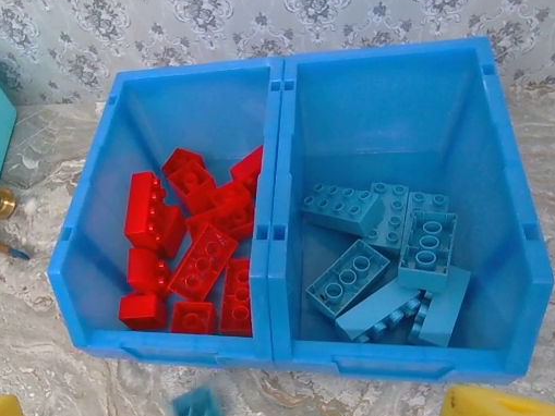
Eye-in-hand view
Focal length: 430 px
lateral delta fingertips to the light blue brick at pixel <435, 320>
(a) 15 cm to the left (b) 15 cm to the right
(b) 15 cm to the right
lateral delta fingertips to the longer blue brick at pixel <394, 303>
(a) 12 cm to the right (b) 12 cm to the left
(a) 12 cm to the right
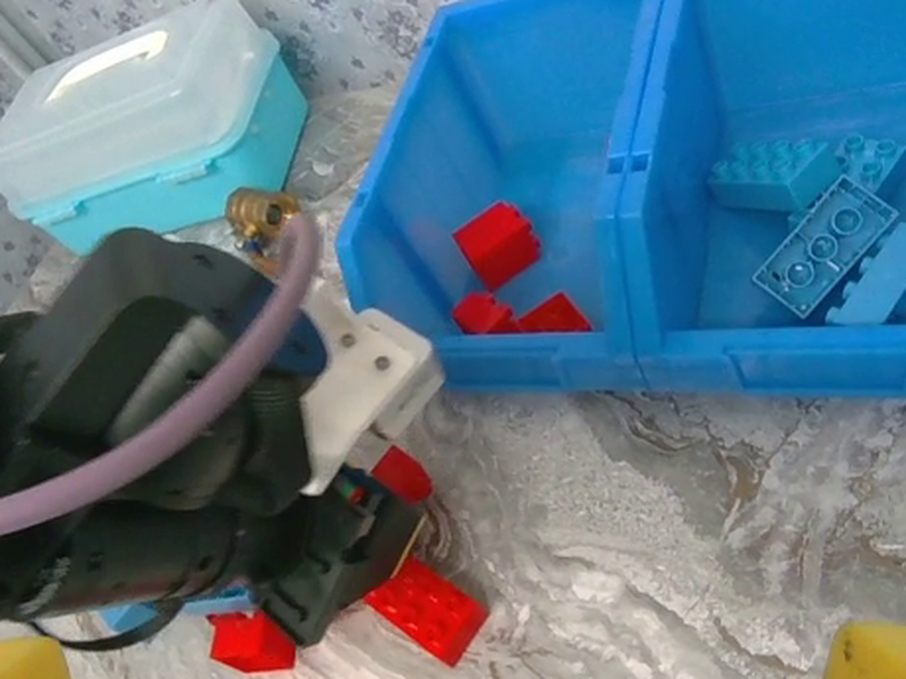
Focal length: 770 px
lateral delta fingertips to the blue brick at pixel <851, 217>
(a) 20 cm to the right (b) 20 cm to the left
(a) 20 cm to the right
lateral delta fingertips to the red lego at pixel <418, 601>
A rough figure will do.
1 cm to the left.
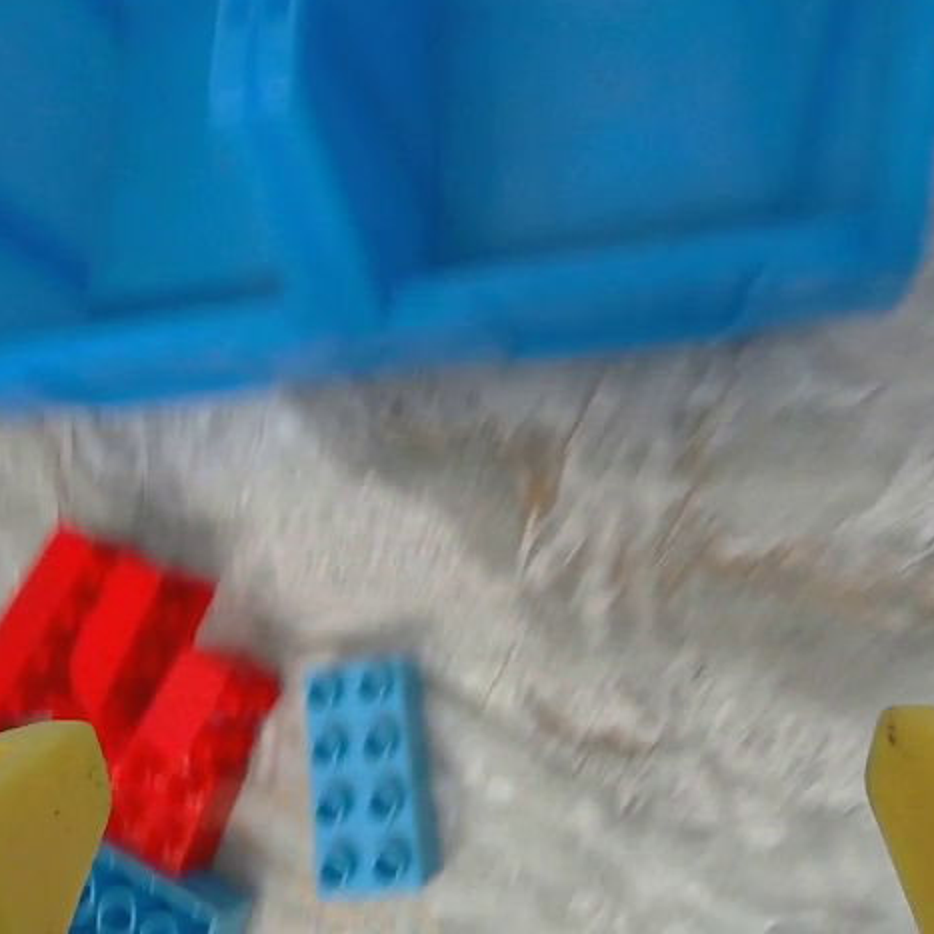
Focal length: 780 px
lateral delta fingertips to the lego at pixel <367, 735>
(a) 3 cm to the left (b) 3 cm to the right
(a) 3 cm to the left
